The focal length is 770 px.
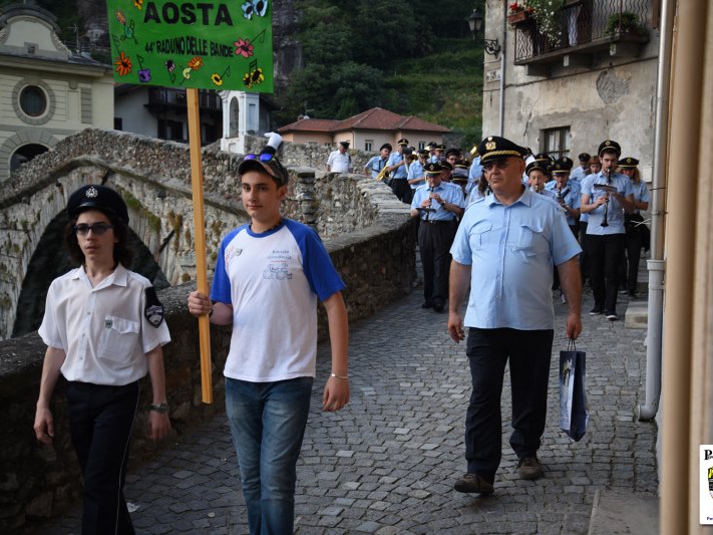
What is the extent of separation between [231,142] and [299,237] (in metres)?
27.4

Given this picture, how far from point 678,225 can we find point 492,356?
211 cm

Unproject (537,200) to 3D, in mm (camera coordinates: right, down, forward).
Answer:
(970, -361, 4138)

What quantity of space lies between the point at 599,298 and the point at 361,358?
10.8 feet

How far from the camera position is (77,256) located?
129 inches

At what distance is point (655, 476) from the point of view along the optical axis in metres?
4.21

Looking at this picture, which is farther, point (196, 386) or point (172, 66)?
point (196, 386)

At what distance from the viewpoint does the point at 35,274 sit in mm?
26872

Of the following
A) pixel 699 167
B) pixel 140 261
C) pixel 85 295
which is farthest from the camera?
pixel 140 261

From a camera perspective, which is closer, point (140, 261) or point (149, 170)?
point (149, 170)

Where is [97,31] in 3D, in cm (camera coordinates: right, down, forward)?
(-2334, -2126, 7011)

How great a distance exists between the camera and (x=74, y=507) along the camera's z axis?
4.11 metres

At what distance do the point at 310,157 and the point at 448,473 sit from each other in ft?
61.5

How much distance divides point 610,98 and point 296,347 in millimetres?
15024

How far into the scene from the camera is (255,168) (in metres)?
3.11

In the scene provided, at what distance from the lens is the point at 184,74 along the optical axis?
11.3ft

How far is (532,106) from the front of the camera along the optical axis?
18626mm

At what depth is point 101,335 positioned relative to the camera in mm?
3111

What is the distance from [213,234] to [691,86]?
14.2 meters

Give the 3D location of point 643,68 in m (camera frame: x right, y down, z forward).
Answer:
(5.83, -4.03, 15.62)

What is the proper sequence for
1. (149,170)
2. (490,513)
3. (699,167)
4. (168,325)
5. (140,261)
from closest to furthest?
(699,167), (490,513), (168,325), (149,170), (140,261)

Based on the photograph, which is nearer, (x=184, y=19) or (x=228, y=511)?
(x=184, y=19)

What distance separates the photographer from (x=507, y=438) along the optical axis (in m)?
4.92
